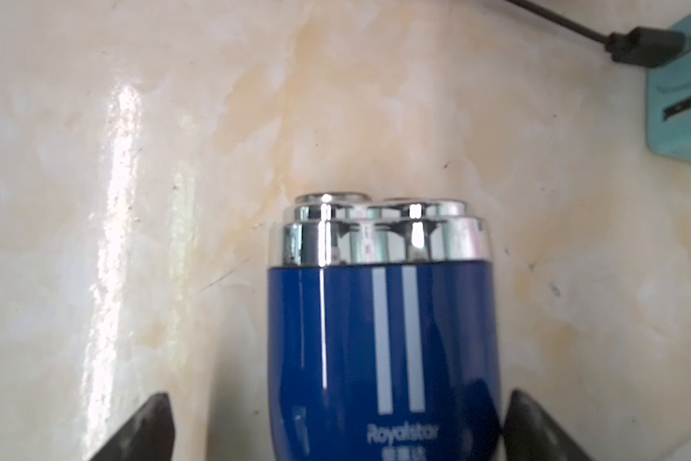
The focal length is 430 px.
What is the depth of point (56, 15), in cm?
13.2
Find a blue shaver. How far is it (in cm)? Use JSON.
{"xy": [382, 358], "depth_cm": 8.6}
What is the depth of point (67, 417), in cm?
11.2
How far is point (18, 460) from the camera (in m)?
0.109
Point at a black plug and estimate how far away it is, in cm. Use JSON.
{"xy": [645, 48], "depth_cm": 13.3}
